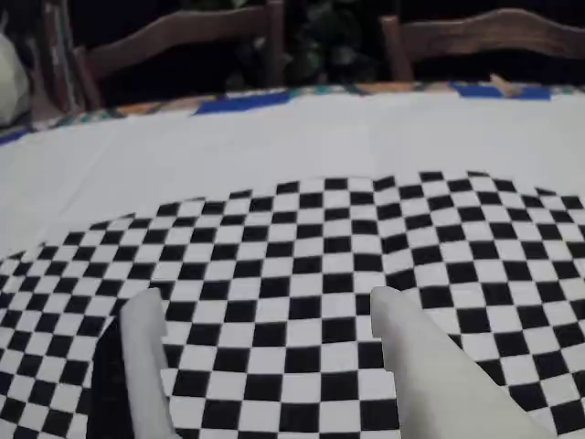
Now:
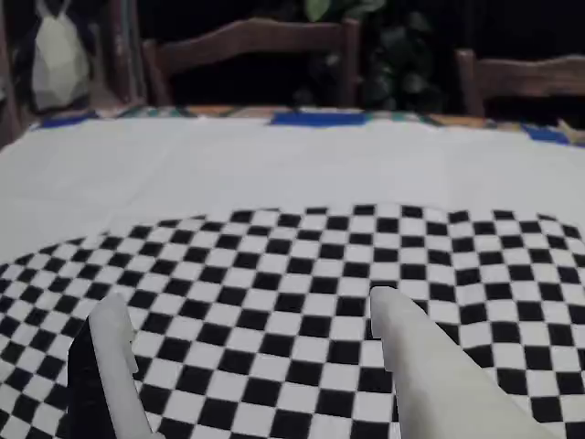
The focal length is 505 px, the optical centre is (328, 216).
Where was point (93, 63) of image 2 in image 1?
[32, 77]
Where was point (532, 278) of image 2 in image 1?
[463, 238]
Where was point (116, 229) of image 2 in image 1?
[52, 238]
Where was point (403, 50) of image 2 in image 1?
[330, 24]
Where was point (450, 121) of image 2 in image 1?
[376, 88]
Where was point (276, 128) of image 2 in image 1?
[202, 117]
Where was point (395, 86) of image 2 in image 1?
[324, 60]
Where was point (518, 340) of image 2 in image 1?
[451, 304]
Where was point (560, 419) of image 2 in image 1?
[504, 382]
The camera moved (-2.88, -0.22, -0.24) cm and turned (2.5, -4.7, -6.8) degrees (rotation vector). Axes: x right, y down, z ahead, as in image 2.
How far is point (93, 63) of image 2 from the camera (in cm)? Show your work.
Match in image 1: (32, 77)
Lens distortion: too large to triangulate
Estimated depth ~ 129.2 cm
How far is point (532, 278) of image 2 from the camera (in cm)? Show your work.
Match in image 1: (463, 238)
Lens distortion: too large to triangulate
Estimated depth ~ 33.7 cm
